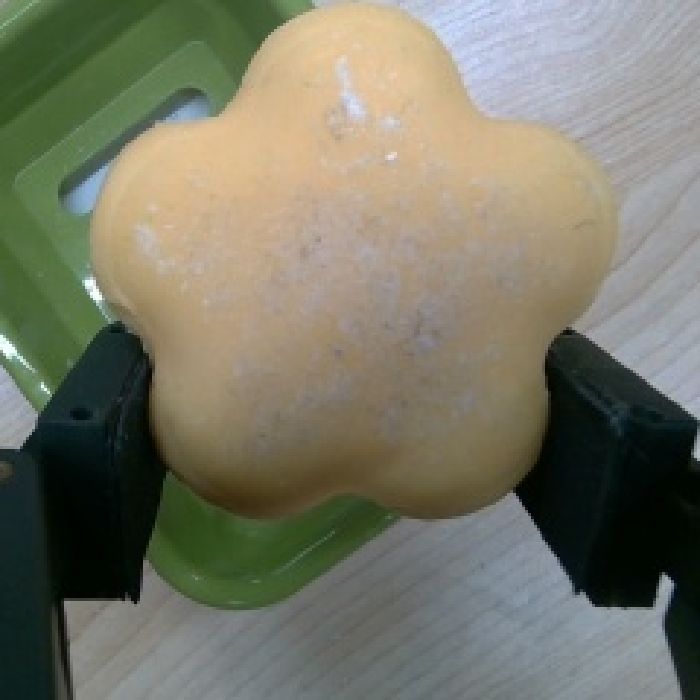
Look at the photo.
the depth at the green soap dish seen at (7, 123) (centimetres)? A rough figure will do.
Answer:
14 cm.
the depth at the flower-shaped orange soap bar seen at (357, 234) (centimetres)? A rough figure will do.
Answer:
7 cm.
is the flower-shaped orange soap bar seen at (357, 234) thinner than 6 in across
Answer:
Yes.
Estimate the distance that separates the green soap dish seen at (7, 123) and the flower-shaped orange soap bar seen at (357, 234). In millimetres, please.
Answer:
104 mm.
